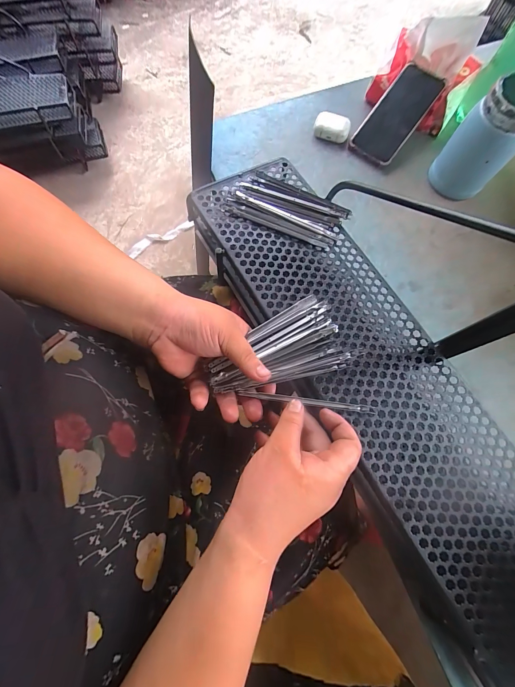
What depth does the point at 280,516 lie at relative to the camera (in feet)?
0.69

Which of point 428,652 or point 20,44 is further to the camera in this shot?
point 20,44

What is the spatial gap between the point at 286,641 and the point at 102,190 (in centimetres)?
127.6

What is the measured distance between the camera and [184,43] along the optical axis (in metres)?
1.11

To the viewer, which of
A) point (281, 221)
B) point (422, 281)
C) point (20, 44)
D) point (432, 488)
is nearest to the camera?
point (432, 488)

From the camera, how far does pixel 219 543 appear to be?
21.4 centimetres

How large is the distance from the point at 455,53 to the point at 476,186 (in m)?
0.22

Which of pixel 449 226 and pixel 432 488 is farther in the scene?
pixel 449 226

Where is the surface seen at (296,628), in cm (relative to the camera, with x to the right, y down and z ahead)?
(6.9, 50.3, 51.2)

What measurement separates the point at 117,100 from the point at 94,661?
4.727 ft

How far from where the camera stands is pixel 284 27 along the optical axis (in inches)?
48.27

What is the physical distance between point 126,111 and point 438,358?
1319 mm

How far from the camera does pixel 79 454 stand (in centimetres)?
23.2

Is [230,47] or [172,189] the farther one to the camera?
[230,47]

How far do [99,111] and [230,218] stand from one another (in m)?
1.10

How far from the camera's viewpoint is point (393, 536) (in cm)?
28.3

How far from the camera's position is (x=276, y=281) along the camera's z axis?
32.8 centimetres

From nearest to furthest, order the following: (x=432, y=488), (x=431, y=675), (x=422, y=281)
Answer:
(x=432, y=488)
(x=422, y=281)
(x=431, y=675)

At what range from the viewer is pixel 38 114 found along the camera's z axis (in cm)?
79.0

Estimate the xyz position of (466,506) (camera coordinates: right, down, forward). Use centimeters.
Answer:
(19.1, 14.9, 26.6)

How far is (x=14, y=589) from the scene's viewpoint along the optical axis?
0.465 feet

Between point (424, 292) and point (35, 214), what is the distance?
0.48 metres

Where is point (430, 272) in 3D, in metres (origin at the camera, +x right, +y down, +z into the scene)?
(0.265, -0.109, 0.445)
